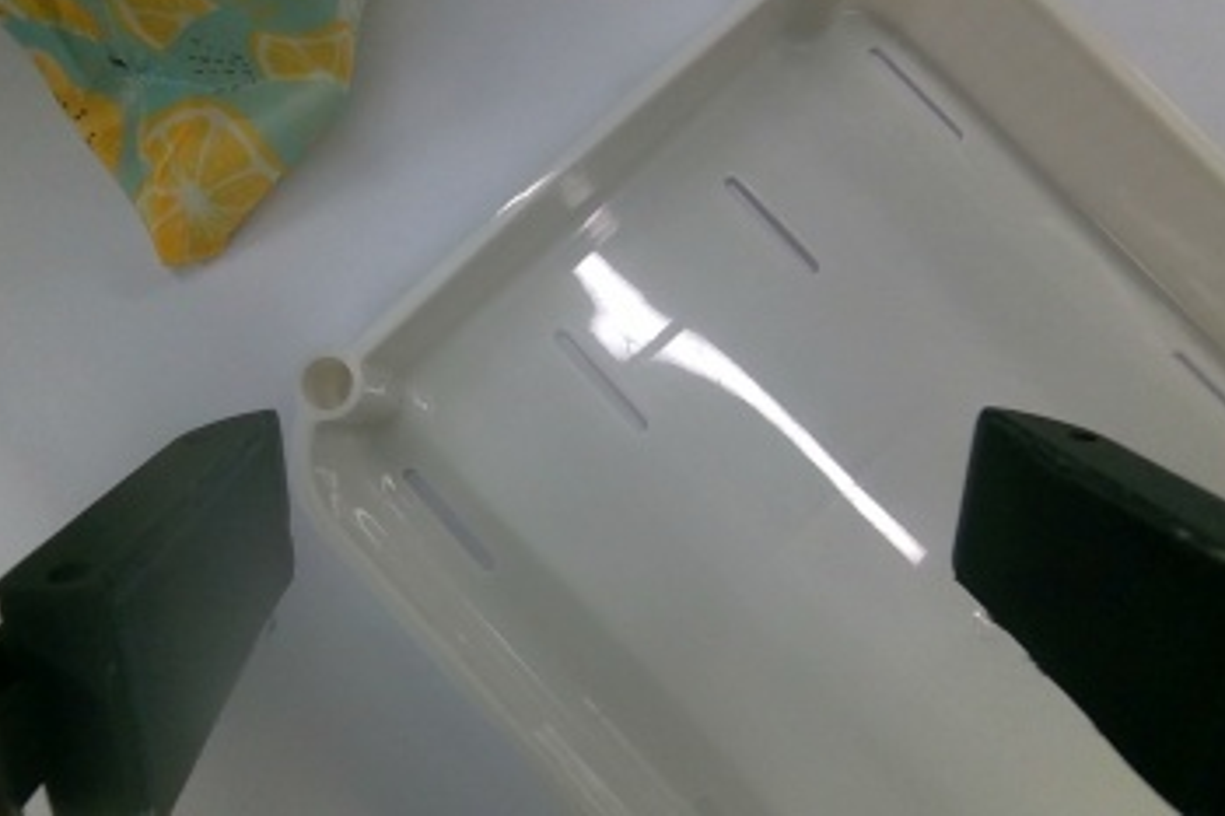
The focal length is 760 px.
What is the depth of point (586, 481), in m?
0.20
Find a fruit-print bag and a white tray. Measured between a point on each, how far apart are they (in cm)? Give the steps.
Fruit-print bag: at (194, 64), depth: about 18.8 cm
White tray: at (894, 229), depth: about 20.8 cm
Gap in the image plane: about 18.6 cm
Depth gap = 20.8 - 18.8 = 2.0 cm
Distance = sqrt(gap in the image plane^2 + depth gap^2) = sqrt(18.6^2 + 2.0^2) = 18.7 cm
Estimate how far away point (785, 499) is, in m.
0.20
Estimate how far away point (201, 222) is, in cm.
20.3
